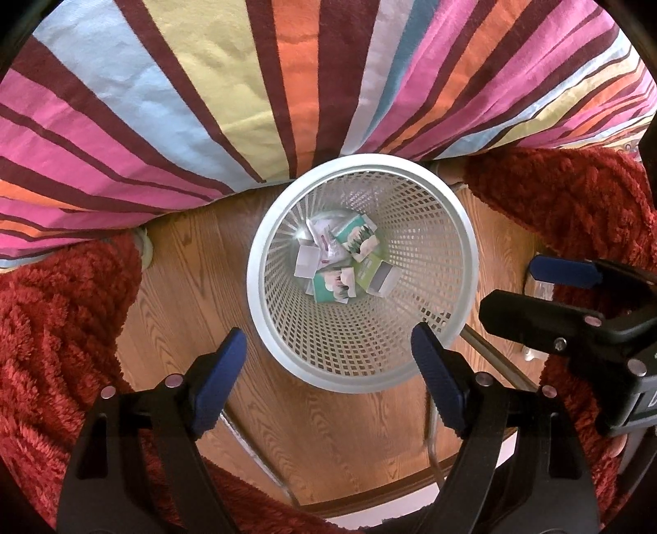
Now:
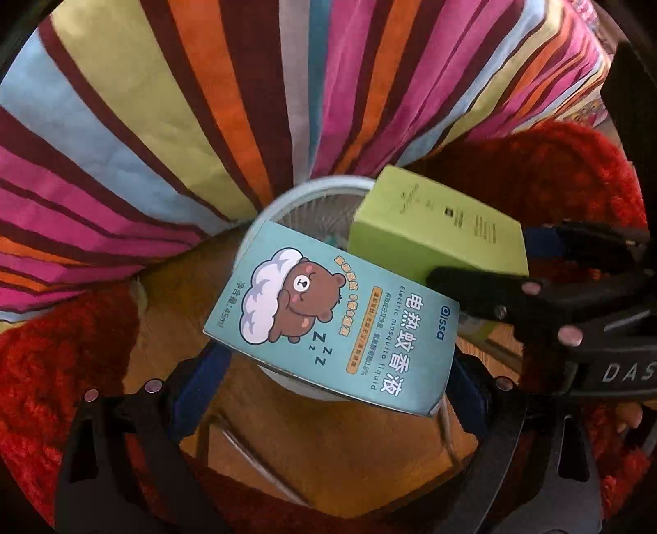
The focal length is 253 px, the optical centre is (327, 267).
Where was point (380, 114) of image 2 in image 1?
[454, 97]
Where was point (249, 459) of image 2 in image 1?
[232, 428]
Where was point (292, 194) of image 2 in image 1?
[334, 164]
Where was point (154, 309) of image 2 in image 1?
[158, 264]
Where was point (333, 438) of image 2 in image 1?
[320, 420]
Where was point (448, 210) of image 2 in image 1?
moved
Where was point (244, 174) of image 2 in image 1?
[292, 129]
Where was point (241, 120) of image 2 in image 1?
[311, 62]
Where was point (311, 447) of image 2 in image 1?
[297, 425]
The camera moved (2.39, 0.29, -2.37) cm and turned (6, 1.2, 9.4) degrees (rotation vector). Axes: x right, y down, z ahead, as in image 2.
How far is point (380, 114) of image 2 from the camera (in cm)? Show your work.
Same point in image 1: (454, 97)
Lens distortion: too large to triangulate
Depth ≈ 15.9 cm
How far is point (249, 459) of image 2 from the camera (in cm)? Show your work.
Same point in image 1: (232, 428)
Lens distortion: too large to triangulate
Depth ≈ 45.9 cm
